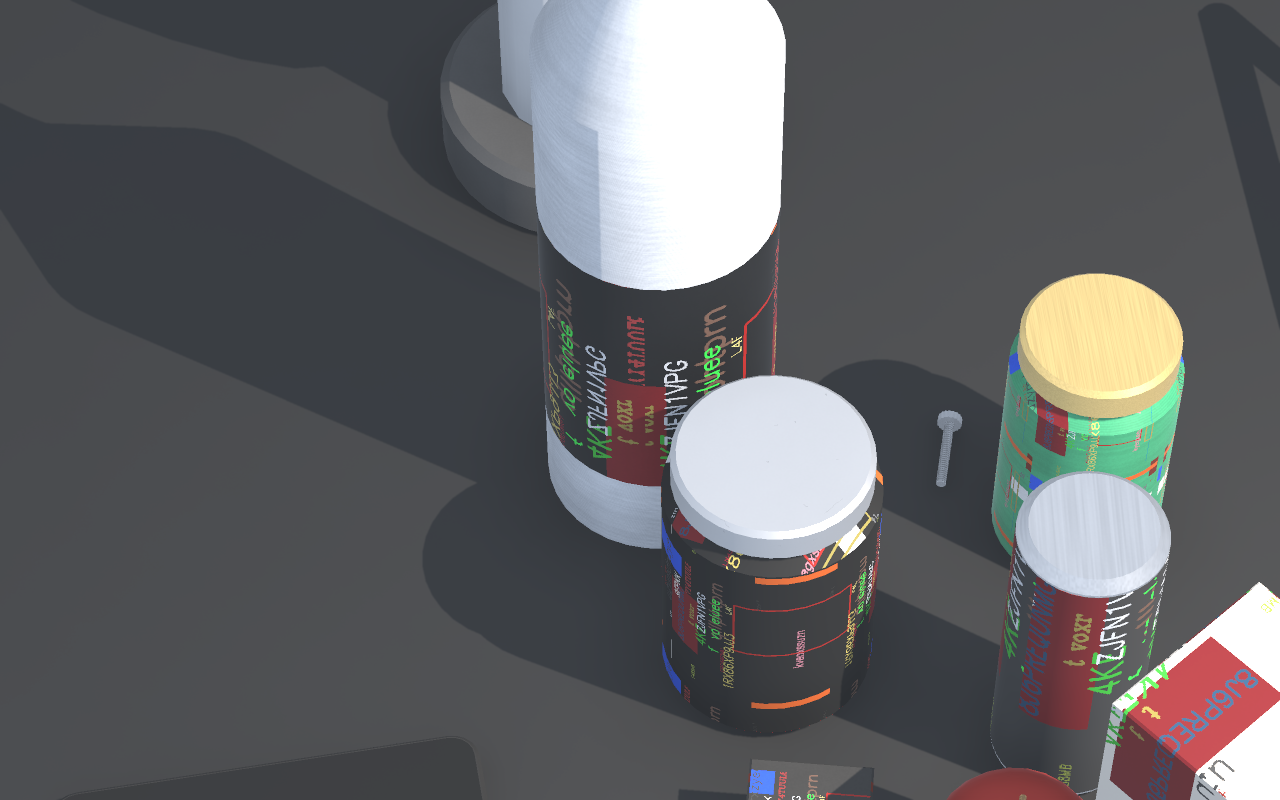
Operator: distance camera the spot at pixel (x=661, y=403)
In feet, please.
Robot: 4.3ft
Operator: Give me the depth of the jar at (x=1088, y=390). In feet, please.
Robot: 4.2ft
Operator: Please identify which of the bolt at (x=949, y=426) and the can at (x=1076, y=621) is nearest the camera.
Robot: the can
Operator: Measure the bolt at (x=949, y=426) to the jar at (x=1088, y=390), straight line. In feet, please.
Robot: 0.5ft
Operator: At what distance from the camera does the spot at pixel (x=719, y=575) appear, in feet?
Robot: 4.1ft
